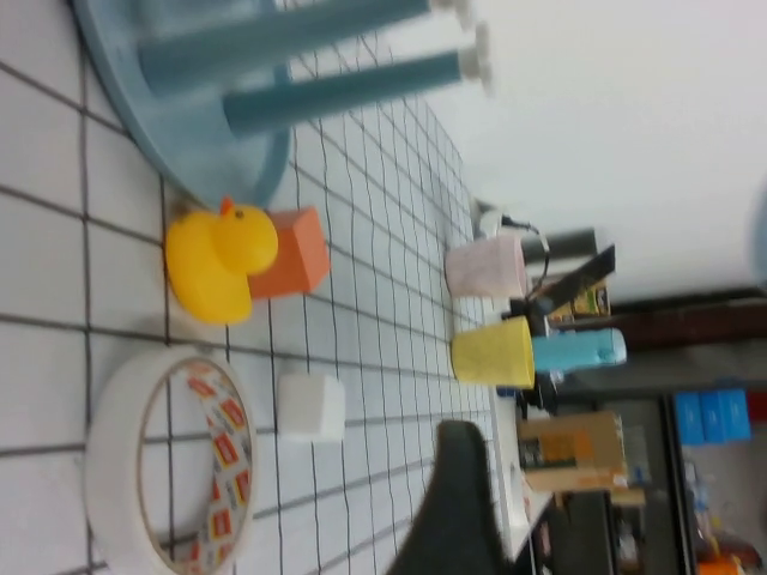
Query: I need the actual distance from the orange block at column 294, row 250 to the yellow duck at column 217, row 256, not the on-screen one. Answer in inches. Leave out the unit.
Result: 2.3
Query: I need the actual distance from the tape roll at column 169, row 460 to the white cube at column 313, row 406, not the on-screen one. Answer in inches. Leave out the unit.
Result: 4.2
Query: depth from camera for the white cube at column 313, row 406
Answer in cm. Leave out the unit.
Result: 39.3
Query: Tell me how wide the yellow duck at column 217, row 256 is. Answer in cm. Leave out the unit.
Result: 4.2
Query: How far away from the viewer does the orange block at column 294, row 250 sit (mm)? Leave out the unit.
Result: 364
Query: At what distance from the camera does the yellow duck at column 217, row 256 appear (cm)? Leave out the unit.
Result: 31.4
